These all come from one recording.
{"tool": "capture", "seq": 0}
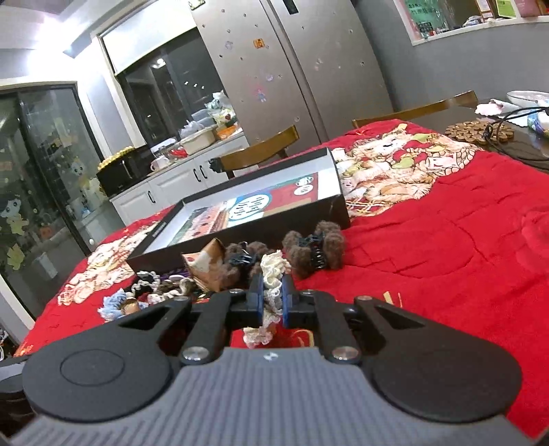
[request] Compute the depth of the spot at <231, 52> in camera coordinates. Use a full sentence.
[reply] In camera coordinates, the spot at <231, 52> has a depth of 1.21 m.
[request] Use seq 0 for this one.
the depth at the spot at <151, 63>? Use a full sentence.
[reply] The range from the camera to the spot at <151, 63> is 1.90 m.
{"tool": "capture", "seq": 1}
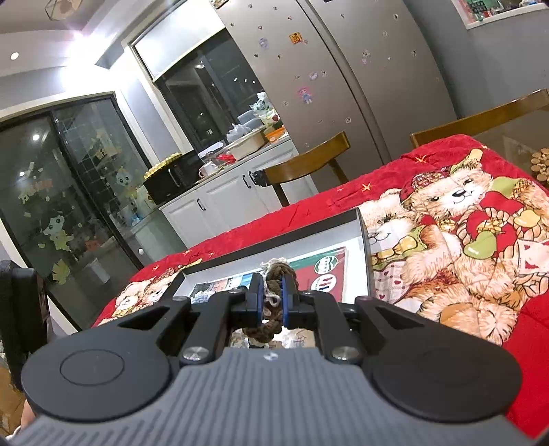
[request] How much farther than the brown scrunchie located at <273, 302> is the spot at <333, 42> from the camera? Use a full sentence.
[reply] The difference in camera distance, the spot at <333, 42> minus the brown scrunchie located at <273, 302>, is 0.89 m.
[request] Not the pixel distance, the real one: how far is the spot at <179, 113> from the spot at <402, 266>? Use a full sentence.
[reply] The distance from the spot at <179, 113> to the spot at <402, 266> is 2.45 m.
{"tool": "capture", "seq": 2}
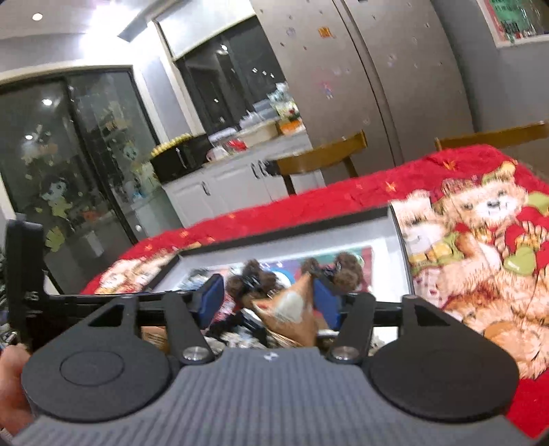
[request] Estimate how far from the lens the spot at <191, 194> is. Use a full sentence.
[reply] The spot at <191, 194> appears at a camera distance of 2.02 m.
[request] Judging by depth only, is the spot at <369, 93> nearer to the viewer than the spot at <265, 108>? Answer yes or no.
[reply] Yes.
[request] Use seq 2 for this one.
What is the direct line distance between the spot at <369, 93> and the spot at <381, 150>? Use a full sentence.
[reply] As the crow flies, the spot at <369, 93> to the spot at <381, 150> is 0.29 m.
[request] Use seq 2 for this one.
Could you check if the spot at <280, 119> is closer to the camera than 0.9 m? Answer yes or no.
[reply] No.
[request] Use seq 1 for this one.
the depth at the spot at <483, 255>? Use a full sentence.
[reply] The camera is separated from the spot at <483, 255> by 0.17 m.
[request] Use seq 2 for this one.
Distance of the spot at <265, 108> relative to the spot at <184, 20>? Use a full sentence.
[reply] The direct distance between the spot at <184, 20> and the spot at <265, 108> works out to 1.25 m.
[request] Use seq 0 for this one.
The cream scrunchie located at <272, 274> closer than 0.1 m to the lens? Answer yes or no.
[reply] No.
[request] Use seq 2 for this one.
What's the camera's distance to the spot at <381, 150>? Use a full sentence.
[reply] The z-distance from the camera to the spot at <381, 150> is 1.18 m.
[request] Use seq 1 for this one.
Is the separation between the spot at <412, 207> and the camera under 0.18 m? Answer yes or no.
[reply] No.
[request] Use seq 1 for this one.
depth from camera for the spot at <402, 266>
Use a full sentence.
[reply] The estimated depth of the spot at <402, 266> from the camera is 0.23 m.
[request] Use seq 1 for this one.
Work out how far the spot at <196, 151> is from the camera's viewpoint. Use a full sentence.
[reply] Measured from the camera, the spot at <196, 151> is 2.31 m away.
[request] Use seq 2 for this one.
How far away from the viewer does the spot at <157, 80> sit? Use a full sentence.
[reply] Seen from the camera, the spot at <157, 80> lies at a depth of 2.05 m.
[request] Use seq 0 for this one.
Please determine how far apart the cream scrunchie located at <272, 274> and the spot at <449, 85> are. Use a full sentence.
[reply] The distance separating the cream scrunchie located at <272, 274> and the spot at <449, 85> is roughly 1.21 m.
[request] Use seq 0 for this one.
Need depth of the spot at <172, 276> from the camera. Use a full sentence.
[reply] The camera sees the spot at <172, 276> at a depth of 0.29 m.
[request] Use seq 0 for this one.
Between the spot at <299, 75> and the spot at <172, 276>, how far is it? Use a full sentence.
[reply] Measured point to point, the spot at <172, 276> and the spot at <299, 75> are 1.35 m apart.
